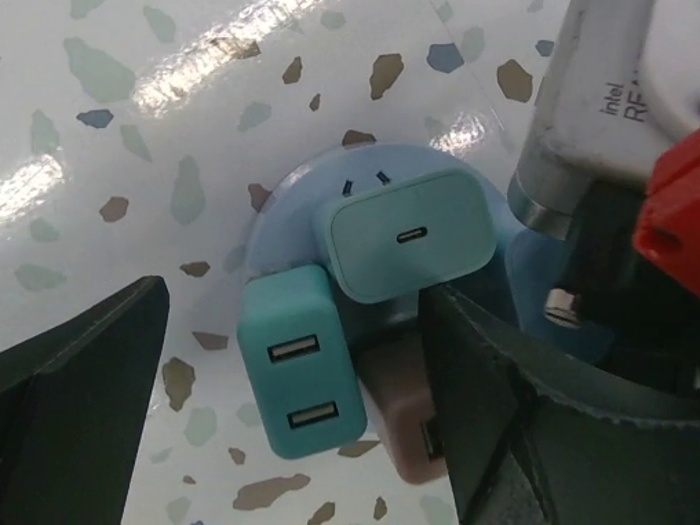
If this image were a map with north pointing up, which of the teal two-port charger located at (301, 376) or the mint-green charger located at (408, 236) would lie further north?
The mint-green charger
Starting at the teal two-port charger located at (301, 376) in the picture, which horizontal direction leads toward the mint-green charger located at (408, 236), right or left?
Right
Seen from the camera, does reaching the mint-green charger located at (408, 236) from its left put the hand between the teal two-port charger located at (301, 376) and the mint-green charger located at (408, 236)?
Yes
